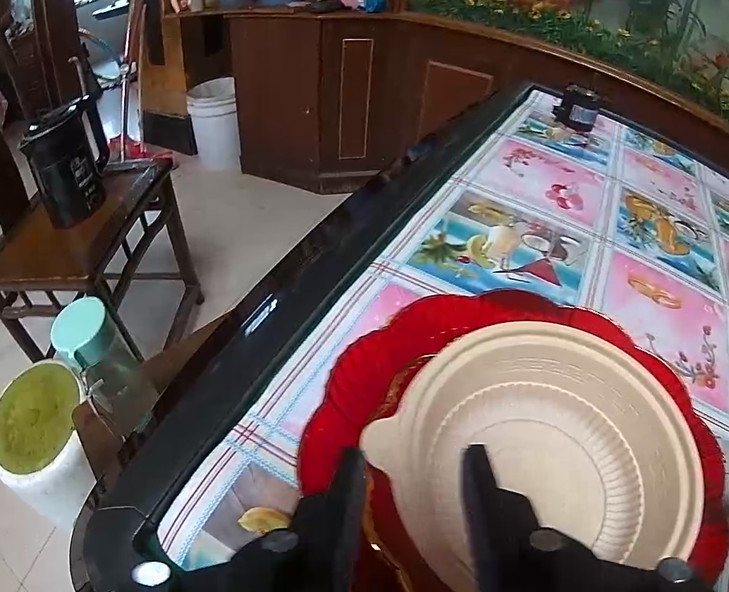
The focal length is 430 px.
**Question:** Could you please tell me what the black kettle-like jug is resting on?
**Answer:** The black jug is resting on the wooden stool.

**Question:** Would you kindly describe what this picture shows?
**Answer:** A gripper is above a table with a fruit-patterned cloth, where a beige bowl sits on a scalloped red dish, with a wooden stool and wooden cabinets in the background.

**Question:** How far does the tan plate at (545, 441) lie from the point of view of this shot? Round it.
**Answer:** 16 cm.

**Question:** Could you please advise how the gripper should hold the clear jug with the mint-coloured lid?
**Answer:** By its handle, keeping it upright

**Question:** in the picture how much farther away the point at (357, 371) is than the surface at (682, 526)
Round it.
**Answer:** 7 cm.

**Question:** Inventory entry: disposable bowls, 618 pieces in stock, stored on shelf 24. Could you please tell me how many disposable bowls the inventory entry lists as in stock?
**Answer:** 618 pieces

